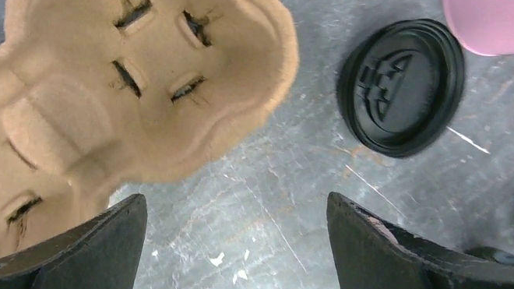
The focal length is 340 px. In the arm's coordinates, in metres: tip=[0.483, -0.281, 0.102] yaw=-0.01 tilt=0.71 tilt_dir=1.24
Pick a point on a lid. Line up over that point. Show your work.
Lid: at (400, 82)
Where the gripper would land: (203, 160)
Offset right in the image ≈ 0.135 m
Offset up in the image ≈ 0.051 m
Image right, in the arm's axes = (cos(yaw), sin(yaw)) = (cos(-0.01), sin(-0.01)) = (1.000, -0.010)
Image up, in the arm's axes = (-sin(yaw), cos(yaw)) = (0.010, 1.000)
Move = offset right · image right + offset up · image up = 0.135 · (1.000, -0.010) + 0.051 · (0.010, 1.000) = (0.136, 0.050) m
Target = tip + move = (0.483, -0.281) + (0.136, 0.050) = (0.619, -0.231) m
Distance to move = √(0.136² + 0.050²) = 0.145 m
Already lined up (within 0.02 m)? 0.145 ≥ 0.02, so no
